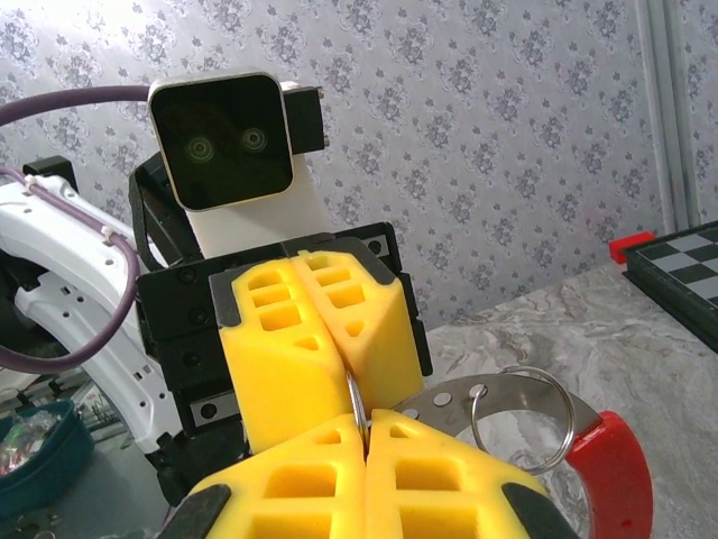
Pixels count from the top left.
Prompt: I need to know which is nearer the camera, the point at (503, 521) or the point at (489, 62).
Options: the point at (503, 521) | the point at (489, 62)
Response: the point at (503, 521)

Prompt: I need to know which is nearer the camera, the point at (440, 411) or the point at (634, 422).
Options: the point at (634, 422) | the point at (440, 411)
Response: the point at (440, 411)

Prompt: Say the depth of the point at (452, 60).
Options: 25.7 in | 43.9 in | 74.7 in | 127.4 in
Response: 25.7 in

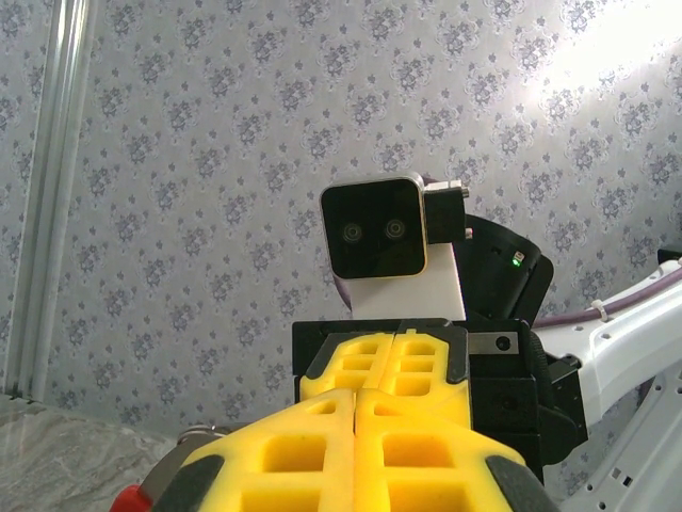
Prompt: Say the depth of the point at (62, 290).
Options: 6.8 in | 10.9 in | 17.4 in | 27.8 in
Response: 27.8 in

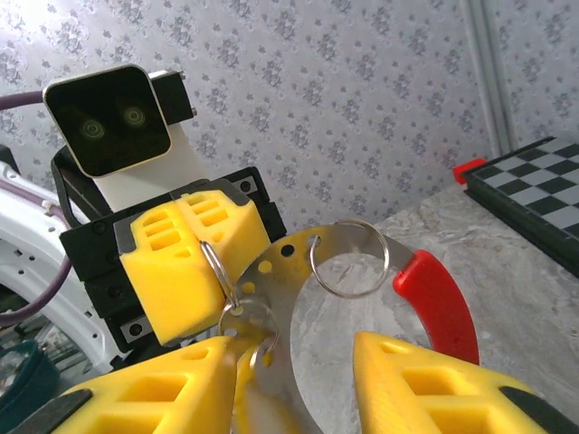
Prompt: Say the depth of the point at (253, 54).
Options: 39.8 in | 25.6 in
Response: 25.6 in

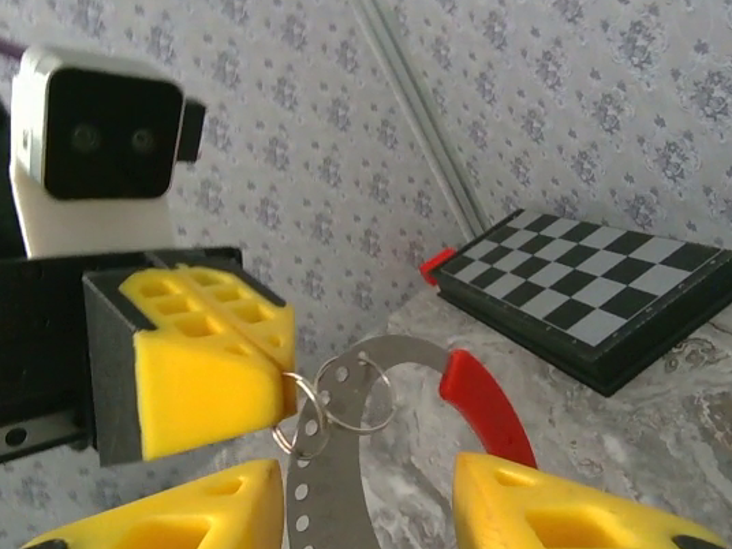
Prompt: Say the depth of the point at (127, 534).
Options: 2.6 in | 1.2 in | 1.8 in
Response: 2.6 in

